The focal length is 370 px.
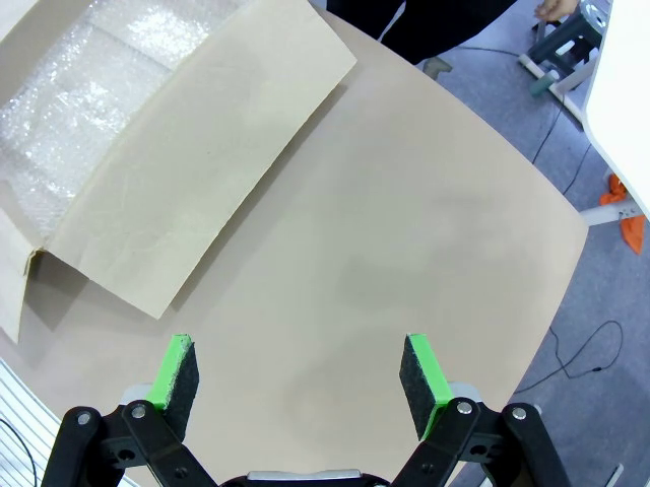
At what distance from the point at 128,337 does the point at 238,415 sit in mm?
140

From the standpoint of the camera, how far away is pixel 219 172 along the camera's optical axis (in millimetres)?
323

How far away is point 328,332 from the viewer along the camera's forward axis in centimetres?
36.4

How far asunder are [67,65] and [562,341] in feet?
5.91

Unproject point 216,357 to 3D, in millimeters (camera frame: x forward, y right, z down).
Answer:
(349, -109, 108)

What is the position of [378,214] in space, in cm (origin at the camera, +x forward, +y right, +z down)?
(38.2, 5.5, -3.8)

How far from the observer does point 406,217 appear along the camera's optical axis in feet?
1.26

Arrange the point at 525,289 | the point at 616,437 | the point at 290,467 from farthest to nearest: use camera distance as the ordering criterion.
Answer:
the point at 616,437 → the point at 525,289 → the point at 290,467

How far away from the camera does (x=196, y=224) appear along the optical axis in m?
0.32

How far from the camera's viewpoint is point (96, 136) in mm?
347

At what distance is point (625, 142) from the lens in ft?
1.52

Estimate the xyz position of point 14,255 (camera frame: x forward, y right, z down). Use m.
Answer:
(0.239, -0.272, 0.004)

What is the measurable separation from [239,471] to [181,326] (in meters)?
0.17

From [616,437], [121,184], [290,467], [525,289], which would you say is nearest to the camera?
[121,184]

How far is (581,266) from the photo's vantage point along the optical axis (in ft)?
4.49

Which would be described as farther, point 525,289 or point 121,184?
point 525,289

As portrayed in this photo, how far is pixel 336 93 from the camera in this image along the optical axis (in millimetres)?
391

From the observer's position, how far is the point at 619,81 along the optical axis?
48.3 centimetres

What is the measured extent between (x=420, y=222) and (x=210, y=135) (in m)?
0.23

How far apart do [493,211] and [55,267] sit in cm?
50.8

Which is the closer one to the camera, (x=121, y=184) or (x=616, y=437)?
(x=121, y=184)

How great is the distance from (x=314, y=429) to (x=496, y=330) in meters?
0.23
